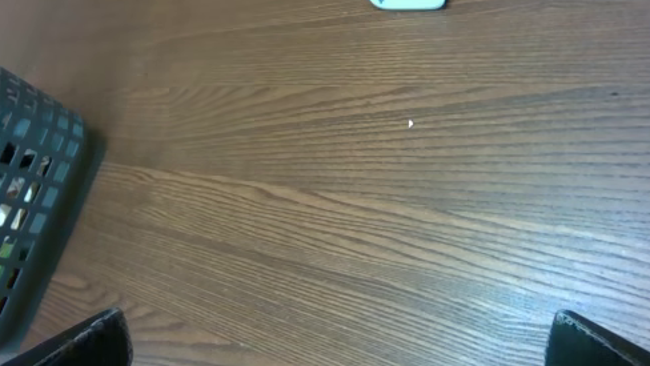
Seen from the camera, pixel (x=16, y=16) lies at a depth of 89.4 cm.
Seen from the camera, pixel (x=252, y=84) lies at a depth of 54.5 cm.
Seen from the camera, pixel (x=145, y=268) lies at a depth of 52.7 cm.
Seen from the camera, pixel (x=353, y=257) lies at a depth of 39.9 cm.
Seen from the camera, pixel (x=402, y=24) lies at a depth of 46.2 cm.
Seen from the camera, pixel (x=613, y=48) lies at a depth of 34.7 cm.
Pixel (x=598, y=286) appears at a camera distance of 30.0 cm.
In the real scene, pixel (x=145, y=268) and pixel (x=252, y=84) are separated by 26.0 cm, point to point.
